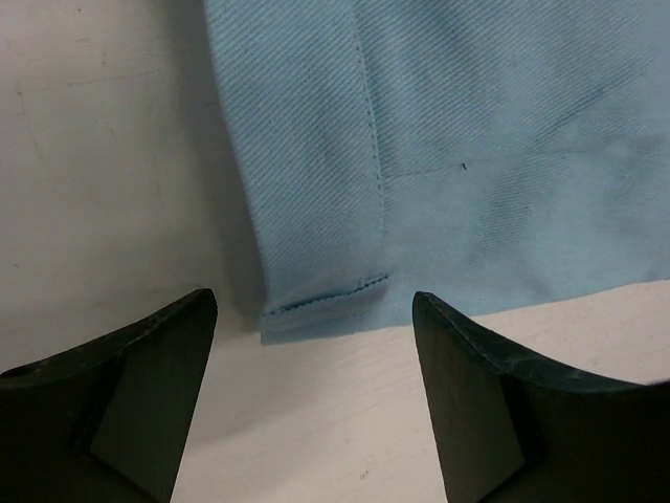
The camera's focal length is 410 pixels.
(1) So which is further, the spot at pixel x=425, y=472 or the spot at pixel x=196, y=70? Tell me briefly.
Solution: The spot at pixel x=425, y=472 lies farther out.
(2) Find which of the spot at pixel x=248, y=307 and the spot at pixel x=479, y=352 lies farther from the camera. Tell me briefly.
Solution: The spot at pixel x=248, y=307 is further.
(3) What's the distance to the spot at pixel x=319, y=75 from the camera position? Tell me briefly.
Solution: I'd estimate 10.4 cm.
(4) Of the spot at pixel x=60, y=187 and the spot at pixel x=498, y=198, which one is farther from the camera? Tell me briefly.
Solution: The farther one is the spot at pixel x=498, y=198.
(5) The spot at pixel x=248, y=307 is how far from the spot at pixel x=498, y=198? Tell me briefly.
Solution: 10.4 cm or so.
